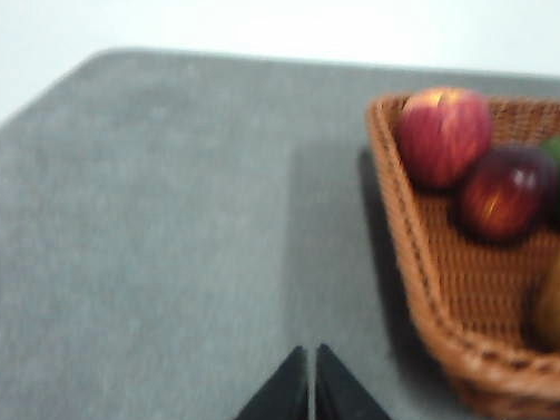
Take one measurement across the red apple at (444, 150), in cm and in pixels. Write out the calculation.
Actual size ≈ 7.4 cm
Opposite edges: (444, 88), (444, 188)
Apparent size = 188 - 88 = 100 px
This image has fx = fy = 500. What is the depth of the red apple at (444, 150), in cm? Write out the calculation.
Depth = focal length × actual size / apparent size = 500 × 7.4 / 100 = 37.0 cm
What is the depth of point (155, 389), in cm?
24.0
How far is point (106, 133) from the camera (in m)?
0.467
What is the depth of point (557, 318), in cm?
24.0
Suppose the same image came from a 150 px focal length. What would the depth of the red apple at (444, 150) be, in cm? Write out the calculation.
Depth = focal length × actual size / apparent size = 150 × 7.4 / 100 = 11.1 cm
